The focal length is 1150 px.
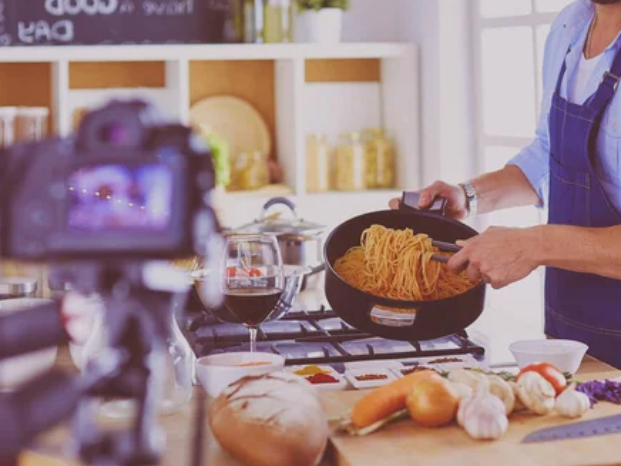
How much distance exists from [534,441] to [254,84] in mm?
3778

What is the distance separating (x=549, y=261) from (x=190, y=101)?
306 centimetres

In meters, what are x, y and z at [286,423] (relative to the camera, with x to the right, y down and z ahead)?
(-0.03, 0.22, 1.31)

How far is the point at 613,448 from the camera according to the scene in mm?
1342

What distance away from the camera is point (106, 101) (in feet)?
2.46

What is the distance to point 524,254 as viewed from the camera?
6.87 ft

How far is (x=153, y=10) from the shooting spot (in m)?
4.82

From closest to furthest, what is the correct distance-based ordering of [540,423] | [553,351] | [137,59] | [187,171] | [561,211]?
[187,171] → [540,423] → [553,351] → [561,211] → [137,59]

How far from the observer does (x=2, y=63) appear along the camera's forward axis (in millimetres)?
4797

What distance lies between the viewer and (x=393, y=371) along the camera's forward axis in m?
1.80

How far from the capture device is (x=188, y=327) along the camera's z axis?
7.26 ft

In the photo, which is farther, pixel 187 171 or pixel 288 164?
pixel 288 164

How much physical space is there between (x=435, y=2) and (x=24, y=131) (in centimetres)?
170

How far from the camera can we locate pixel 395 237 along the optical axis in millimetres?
2138

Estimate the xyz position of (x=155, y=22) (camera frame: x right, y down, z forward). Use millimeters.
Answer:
(-643, -878, 4819)

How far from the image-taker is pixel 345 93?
199 inches

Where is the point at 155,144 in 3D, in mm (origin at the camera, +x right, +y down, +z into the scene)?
(-100, -57, 752)

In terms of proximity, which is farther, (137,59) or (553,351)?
(137,59)

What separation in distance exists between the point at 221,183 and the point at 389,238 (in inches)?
88.8

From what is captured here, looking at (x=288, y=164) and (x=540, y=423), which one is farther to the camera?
(x=288, y=164)

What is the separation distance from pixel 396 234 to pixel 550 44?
2.50ft

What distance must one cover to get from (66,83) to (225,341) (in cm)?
277

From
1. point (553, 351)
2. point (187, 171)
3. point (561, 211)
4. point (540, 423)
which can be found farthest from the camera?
point (561, 211)
